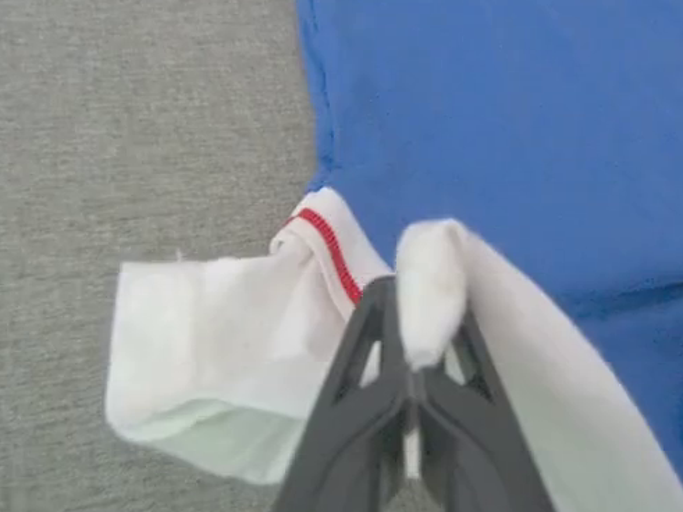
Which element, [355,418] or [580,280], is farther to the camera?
[580,280]

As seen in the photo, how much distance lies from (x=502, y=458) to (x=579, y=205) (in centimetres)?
16.4

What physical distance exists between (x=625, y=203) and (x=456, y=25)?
88 mm

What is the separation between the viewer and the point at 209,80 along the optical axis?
0.21m

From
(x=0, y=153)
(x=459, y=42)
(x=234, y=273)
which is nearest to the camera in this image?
(x=234, y=273)

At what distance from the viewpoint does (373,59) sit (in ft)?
0.74

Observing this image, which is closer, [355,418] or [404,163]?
[355,418]

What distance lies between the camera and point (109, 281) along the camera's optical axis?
18.5 centimetres

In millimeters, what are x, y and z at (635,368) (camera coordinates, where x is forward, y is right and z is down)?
(196, 86, 33)

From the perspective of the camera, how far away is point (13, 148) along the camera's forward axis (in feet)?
0.64

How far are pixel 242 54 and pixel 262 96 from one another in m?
0.02

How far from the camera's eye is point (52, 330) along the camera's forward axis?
17.8 cm

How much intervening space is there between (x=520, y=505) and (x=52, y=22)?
21.0 centimetres

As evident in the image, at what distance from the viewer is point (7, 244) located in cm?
18.5

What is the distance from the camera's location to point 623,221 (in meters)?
0.21

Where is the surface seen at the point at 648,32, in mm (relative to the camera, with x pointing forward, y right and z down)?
(252, 120, -88)

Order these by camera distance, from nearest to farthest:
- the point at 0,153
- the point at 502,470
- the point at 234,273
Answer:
the point at 502,470
the point at 234,273
the point at 0,153

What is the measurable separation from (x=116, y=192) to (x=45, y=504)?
0.08m

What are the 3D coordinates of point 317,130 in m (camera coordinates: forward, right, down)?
(0.211, -0.007, -0.039)

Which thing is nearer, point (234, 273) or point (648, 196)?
point (234, 273)

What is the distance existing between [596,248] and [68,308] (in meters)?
0.15

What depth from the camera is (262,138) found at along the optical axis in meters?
0.21

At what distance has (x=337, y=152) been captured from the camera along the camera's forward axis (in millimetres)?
205
